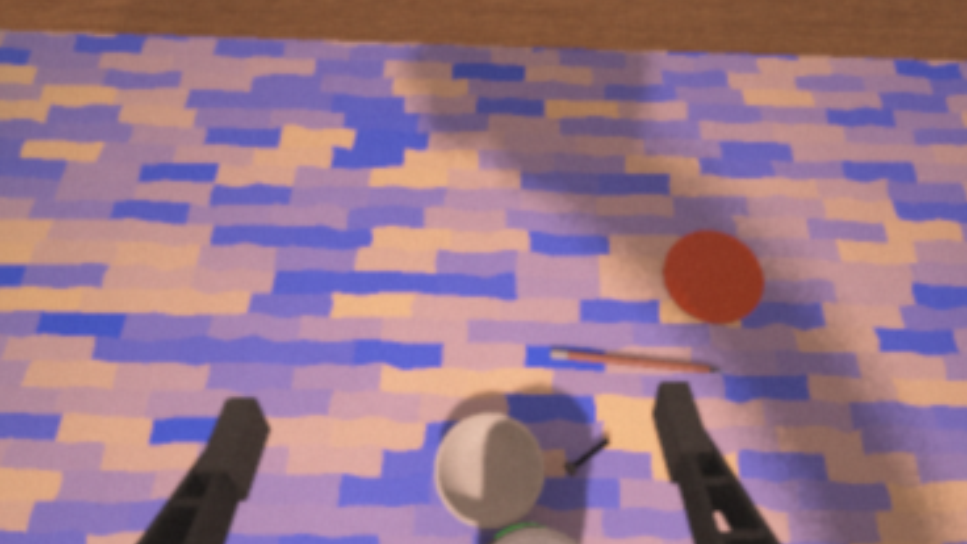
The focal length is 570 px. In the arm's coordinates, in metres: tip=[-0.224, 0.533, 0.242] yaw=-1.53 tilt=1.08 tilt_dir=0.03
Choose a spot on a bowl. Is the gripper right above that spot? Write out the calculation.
Bowl: pixel (490, 471)
Spot straight below the gripper: (484, 476)
Error right in the picture ≈ 0.004 m
Error up in the picture ≈ 0.004 m
Picture right, in the arm's axes = (cos(yaw), sin(yaw)) = (cos(-1.53), sin(-1.53)) = (0.041, -0.999)
Picture up, in the arm's axes = (-sin(yaw), cos(yaw)) = (0.999, 0.041)
Move = error right * picture right + error up * picture up = 0.004 * (0.041, -0.999) + 0.004 * (0.999, 0.041) = (0.004, -0.004) m
Goal = tip + move = (-0.224, 0.533) + (0.004, -0.004) = (-0.220, 0.529) m
Distance to move = sqrt(0.004^2 + (-0.004)^2) = 0.006 m
Lined up (within 0.02 m)? 0.006 < 0.02, so yes
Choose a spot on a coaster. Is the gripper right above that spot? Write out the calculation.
Coaster: pixel (713, 277)
Spot straight below the gripper: (484, 476)
Error right in the picture ≈ 0.199 m
Error up in the picture ≈ 0.156 m
Picture right, in the arm's axes = (cos(yaw), sin(yaw)) = (cos(-1.53), sin(-1.53)) = (0.041, -0.999)
Picture up, in the arm's axes = (-sin(yaw), cos(yaw)) = (0.999, 0.041)
Move = error right * picture right + error up * picture up = 0.199 * (0.041, -0.999) + 0.156 * (0.999, 0.041) = (0.164, -0.192) m
Goal = tip + move = (-0.224, 0.533) + (0.164, -0.192) = (-0.060, 0.341) m
Distance to move = sqrt(0.164^2 + (-0.192)^2) = 0.253 m
Lined up (within 0.02 m)? 0.253 >= 0.02, so no
